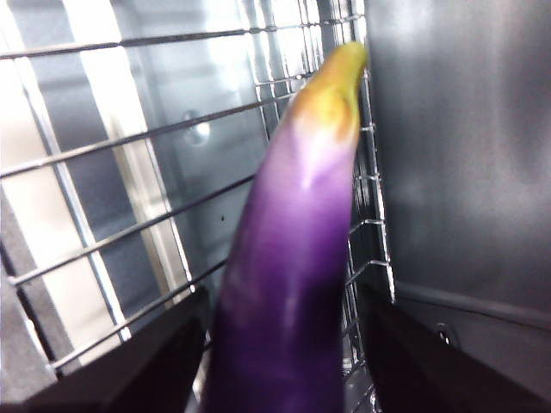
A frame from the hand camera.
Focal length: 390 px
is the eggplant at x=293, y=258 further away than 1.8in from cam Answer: yep
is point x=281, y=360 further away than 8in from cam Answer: nope
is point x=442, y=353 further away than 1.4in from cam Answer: yep
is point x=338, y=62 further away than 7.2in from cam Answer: nope
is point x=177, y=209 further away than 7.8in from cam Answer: nope
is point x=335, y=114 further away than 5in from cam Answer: nope
